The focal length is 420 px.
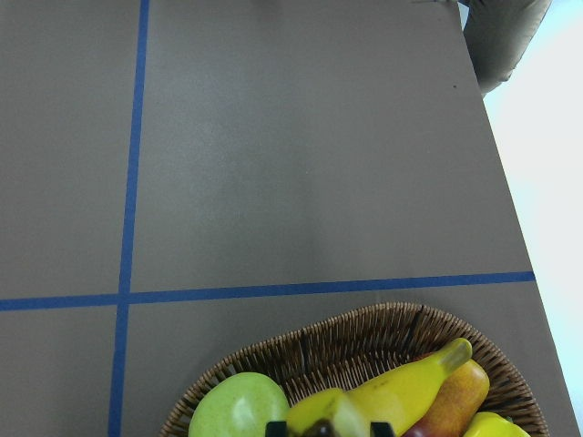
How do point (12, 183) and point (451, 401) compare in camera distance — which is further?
point (12, 183)

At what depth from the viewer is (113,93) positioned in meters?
0.454

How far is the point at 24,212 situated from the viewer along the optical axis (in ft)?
1.300

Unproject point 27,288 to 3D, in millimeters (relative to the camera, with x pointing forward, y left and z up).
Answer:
(372, 234, -63)

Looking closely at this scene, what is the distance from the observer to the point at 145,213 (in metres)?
0.409

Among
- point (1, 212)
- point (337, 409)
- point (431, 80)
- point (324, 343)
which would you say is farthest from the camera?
point (431, 80)

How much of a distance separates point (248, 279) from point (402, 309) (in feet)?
0.466

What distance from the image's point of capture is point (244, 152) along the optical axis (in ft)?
1.458

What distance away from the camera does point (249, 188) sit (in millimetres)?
430

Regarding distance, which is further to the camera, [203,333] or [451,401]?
[203,333]

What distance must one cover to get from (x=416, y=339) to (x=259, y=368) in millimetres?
143

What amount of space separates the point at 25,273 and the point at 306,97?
13.10 inches

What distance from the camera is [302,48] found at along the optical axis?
0.505 m

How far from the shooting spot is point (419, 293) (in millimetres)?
410

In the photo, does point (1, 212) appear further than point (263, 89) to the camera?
No

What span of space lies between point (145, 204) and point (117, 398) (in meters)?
0.175

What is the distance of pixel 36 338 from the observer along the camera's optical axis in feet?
1.173

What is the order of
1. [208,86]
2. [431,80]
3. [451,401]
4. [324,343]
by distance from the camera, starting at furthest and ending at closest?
[431,80]
[208,86]
[324,343]
[451,401]

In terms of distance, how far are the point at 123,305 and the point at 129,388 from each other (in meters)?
0.070

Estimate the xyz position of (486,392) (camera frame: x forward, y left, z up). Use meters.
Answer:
(0.342, -0.159, -0.144)

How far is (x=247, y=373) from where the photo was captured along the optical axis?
327 millimetres

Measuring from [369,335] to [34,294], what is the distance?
29.9 cm

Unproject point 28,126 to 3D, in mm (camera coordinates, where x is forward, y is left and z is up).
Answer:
(430, 270, 93)
